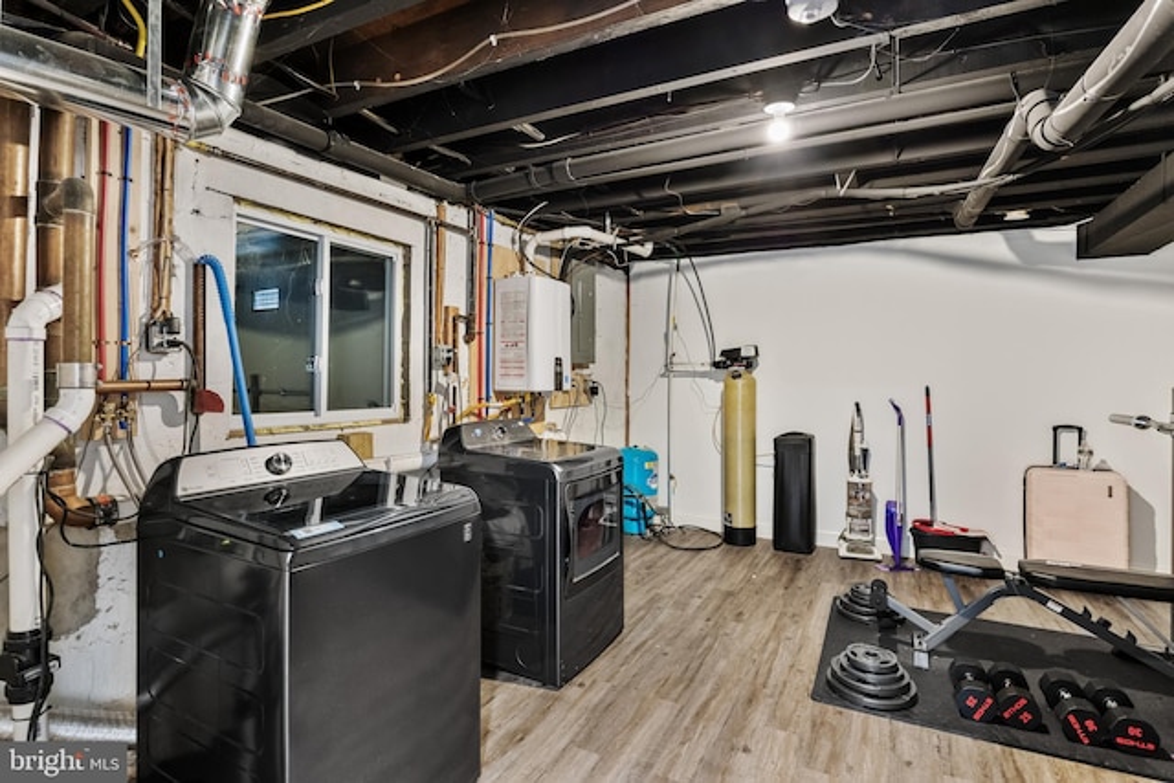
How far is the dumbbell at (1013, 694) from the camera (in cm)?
235.4
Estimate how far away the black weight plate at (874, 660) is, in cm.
264.8
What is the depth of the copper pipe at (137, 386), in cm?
201.5
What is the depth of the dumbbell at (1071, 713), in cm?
227.7
